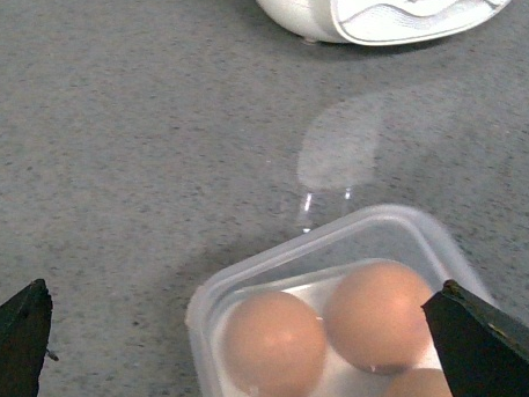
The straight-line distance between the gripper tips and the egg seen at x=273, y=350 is 7.5 cm.
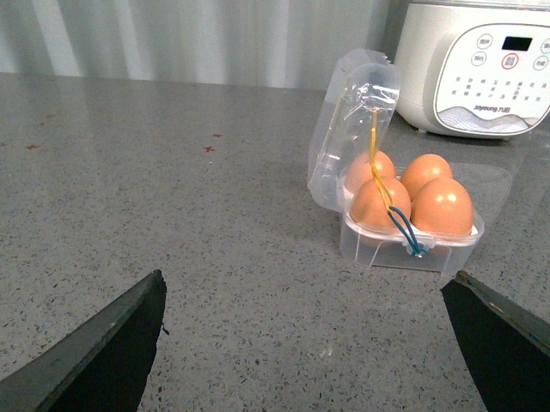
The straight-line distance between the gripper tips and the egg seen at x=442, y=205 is 16.6 cm.
